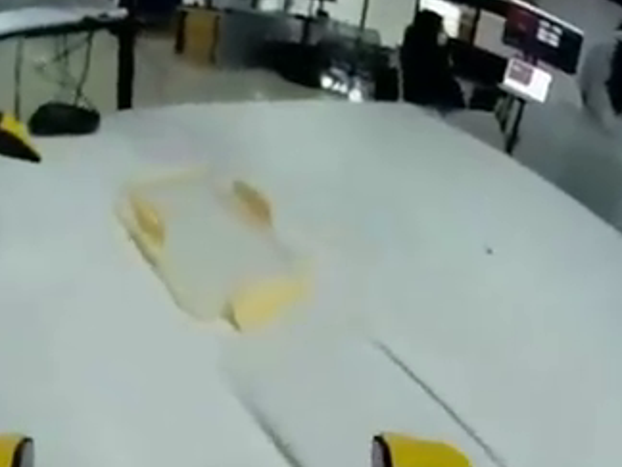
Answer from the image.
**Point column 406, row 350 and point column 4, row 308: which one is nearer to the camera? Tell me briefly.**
I'd say point column 4, row 308.

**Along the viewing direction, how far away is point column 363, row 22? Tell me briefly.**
About 5060 millimetres.

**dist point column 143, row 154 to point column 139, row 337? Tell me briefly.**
Close to 285 millimetres.

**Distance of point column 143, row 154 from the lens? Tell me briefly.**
Maybe 441 millimetres.

